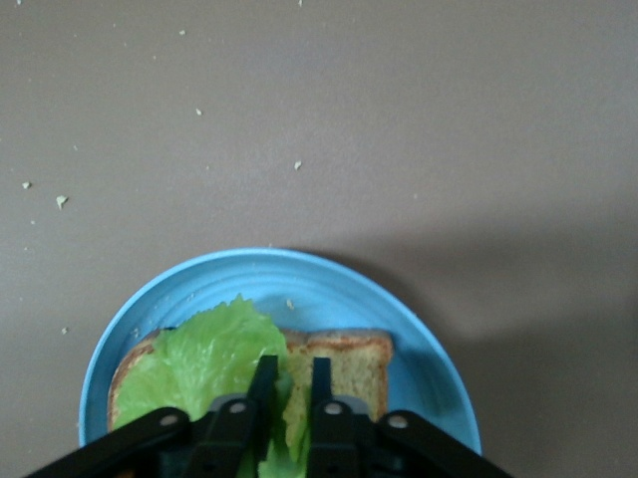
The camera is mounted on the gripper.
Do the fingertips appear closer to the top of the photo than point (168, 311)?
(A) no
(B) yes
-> (A) no
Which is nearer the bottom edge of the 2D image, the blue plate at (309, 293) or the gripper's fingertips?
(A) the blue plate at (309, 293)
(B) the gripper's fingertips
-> (B) the gripper's fingertips
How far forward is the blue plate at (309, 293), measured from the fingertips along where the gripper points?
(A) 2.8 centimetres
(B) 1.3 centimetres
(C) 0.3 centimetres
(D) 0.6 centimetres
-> (A) 2.8 centimetres
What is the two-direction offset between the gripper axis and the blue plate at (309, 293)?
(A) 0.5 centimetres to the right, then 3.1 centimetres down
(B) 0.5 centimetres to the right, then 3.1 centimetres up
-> (B) 0.5 centimetres to the right, then 3.1 centimetres up
